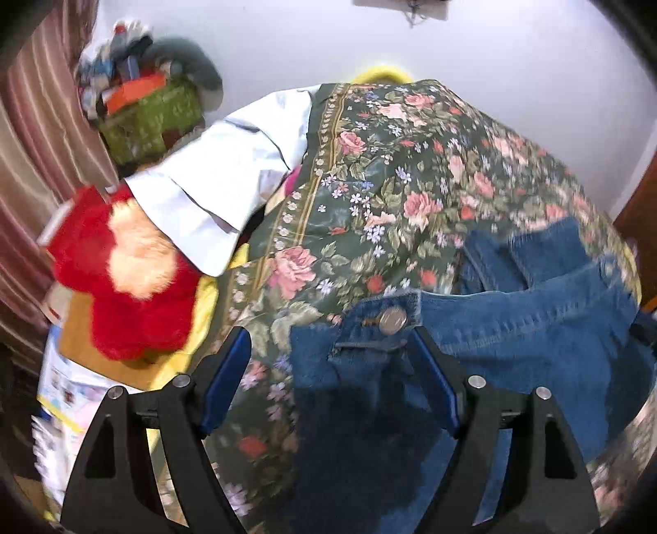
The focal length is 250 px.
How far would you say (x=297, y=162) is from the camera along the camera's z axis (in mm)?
397

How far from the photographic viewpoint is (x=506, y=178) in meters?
0.389

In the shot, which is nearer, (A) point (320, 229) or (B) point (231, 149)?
(A) point (320, 229)

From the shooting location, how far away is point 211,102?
3.674 ft

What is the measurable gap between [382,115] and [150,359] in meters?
0.552

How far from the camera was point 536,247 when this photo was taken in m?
0.212

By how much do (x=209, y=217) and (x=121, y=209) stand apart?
0.140 meters

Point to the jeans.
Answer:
[513, 312]

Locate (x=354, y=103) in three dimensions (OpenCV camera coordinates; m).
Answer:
(0.050, -0.323, 0.428)

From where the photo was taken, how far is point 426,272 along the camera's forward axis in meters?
0.262

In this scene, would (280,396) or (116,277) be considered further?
(116,277)

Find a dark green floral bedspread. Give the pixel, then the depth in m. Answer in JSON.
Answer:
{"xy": [389, 184], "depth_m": 0.331}

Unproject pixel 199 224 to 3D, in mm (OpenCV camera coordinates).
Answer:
(-171, -54, 298)

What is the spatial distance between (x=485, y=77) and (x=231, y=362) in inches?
57.53

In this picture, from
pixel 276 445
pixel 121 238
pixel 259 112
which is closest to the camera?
pixel 276 445

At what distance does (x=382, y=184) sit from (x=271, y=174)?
0.166m

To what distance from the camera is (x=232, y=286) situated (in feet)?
0.796

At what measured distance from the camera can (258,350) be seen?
20.2cm

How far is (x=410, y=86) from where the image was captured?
43.9 cm
